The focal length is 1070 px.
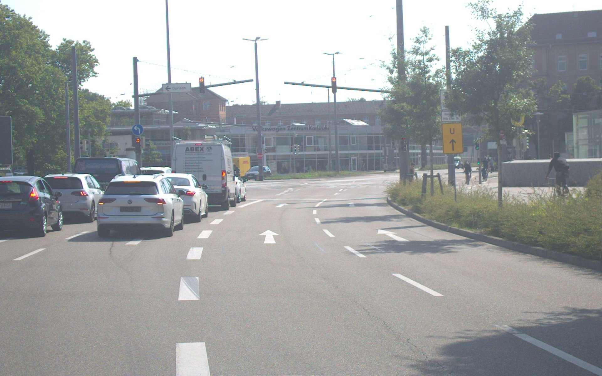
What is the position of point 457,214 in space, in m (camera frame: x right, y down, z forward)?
(4.05, 0.76, 27.41)

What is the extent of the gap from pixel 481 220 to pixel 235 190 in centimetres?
1518

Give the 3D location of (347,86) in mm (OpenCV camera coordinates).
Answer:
(2516, -5116, 56218)

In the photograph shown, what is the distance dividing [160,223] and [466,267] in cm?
955

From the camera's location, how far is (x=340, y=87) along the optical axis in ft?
185

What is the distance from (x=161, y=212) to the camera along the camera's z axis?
79.9 feet

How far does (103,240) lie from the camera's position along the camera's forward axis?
23510 mm

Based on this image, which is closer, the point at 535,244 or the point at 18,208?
the point at 535,244

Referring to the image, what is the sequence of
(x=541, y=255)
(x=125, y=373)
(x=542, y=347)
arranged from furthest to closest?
1. (x=541, y=255)
2. (x=542, y=347)
3. (x=125, y=373)

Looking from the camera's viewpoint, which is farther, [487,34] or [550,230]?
[487,34]

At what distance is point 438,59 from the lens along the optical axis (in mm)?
36642

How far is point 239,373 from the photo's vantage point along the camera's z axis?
8128 mm

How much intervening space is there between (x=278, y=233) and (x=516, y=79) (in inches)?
261

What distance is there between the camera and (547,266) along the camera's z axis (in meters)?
17.0

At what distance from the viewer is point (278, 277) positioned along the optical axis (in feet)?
50.6

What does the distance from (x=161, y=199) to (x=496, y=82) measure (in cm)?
800

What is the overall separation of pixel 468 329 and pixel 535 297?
2873 millimetres

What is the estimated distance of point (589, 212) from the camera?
1779 centimetres

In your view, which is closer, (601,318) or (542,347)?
(542,347)

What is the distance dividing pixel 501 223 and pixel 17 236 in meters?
11.1

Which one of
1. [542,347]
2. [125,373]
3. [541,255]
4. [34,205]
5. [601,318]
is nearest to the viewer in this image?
[125,373]

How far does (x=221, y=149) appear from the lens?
39138mm

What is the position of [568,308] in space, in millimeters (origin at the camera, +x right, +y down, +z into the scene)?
(2959, 1361, 11795)
